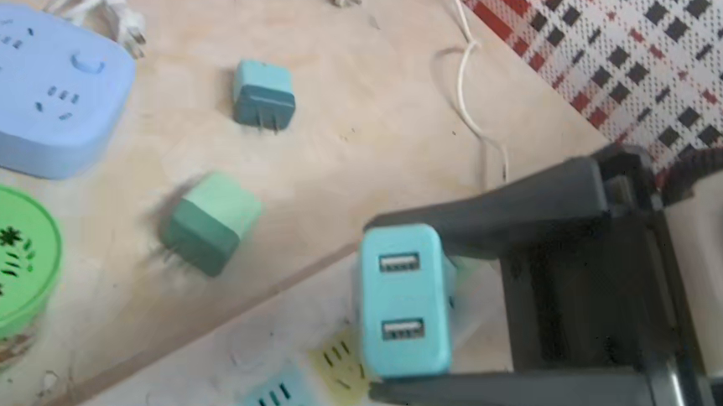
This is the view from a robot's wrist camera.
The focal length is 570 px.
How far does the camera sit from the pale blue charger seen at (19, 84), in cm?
31.5 centimeters
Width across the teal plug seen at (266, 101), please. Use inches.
1.8 inches
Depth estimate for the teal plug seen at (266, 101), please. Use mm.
411 millimeters
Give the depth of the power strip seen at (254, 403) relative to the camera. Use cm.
26.2 centimeters
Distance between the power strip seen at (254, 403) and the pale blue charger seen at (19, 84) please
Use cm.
20.9 centimeters
